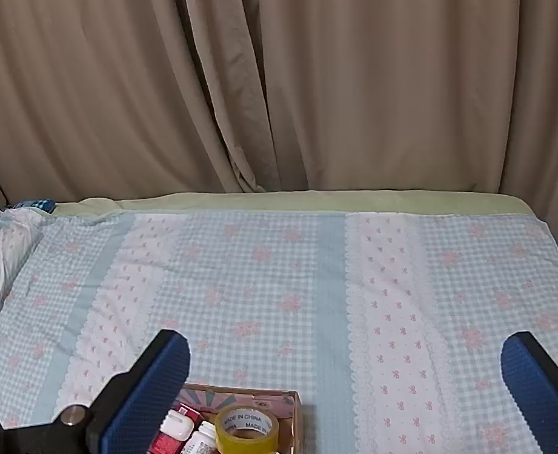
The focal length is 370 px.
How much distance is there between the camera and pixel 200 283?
0.815 m

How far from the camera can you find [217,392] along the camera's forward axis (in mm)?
531

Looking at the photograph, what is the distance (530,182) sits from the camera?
0.898 metres

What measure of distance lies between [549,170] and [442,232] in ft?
1.361

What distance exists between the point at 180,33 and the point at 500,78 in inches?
30.98

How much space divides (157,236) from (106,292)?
0.688 feet

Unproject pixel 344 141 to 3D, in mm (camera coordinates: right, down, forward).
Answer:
(166, -222, 934)

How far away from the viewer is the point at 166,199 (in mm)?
1084

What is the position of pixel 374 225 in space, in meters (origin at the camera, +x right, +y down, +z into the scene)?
(0.228, -0.004, 0.874)

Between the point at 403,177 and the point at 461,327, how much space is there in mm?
461

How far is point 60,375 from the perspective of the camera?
658mm

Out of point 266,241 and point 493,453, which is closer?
point 493,453

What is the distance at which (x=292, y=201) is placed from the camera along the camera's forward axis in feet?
3.240

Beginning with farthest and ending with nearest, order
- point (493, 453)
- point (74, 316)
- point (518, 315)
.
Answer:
point (74, 316)
point (518, 315)
point (493, 453)

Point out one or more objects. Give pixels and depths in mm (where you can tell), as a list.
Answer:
- yellow tape roll (246, 433)
- white pill bottle (196, 453): 488 mm

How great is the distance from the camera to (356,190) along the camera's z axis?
1009 millimetres

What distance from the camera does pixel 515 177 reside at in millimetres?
902

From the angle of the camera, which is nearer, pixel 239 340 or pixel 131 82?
pixel 239 340
